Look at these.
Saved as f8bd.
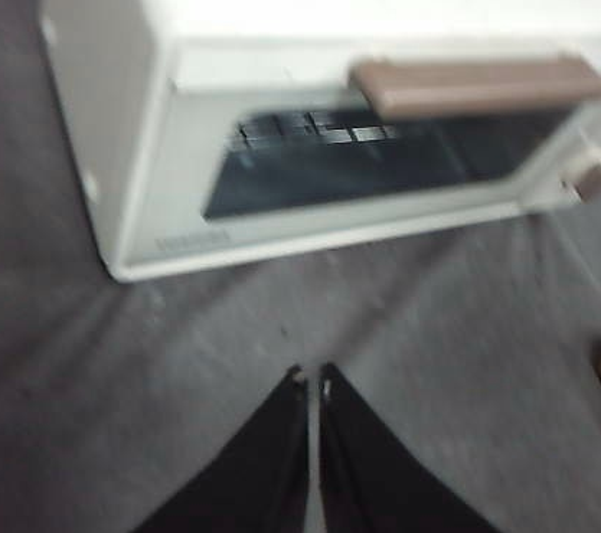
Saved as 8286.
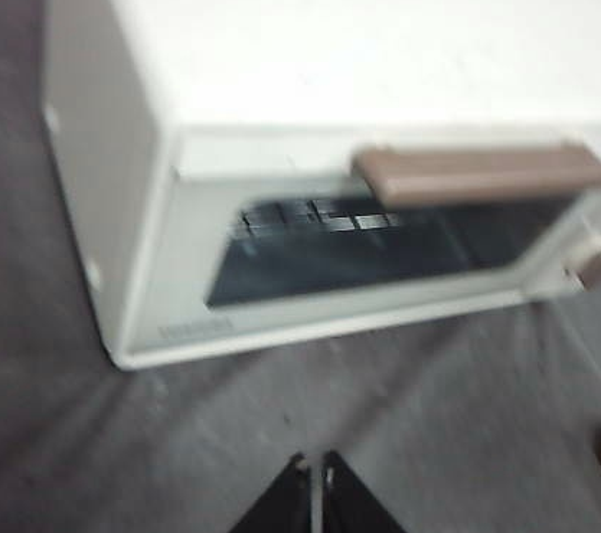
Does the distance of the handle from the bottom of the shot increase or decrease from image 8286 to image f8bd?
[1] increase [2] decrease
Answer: [1]
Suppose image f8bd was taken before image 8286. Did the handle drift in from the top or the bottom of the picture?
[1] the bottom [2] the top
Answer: [2]
